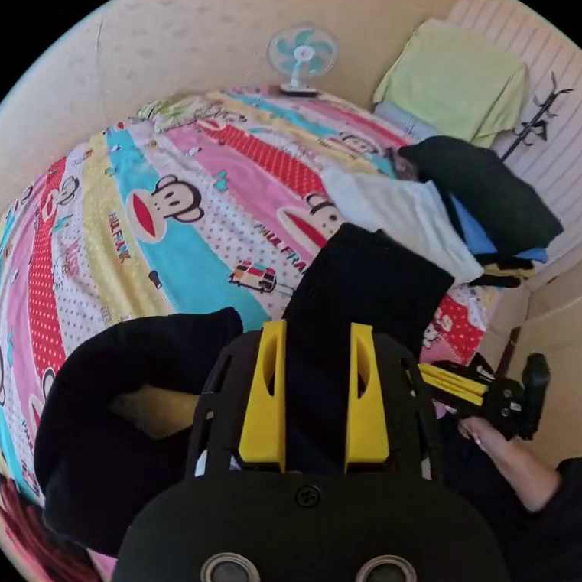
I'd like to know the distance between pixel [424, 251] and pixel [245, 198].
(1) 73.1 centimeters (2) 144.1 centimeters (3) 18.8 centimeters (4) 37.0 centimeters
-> (4) 37.0 centimeters
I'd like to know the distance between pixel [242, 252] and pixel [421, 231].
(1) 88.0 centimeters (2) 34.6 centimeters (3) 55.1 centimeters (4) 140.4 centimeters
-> (2) 34.6 centimeters
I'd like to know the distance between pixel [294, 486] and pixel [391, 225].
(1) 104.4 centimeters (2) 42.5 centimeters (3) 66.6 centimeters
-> (2) 42.5 centimeters
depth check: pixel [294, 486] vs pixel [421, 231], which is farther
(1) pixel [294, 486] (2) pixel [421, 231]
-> (2) pixel [421, 231]
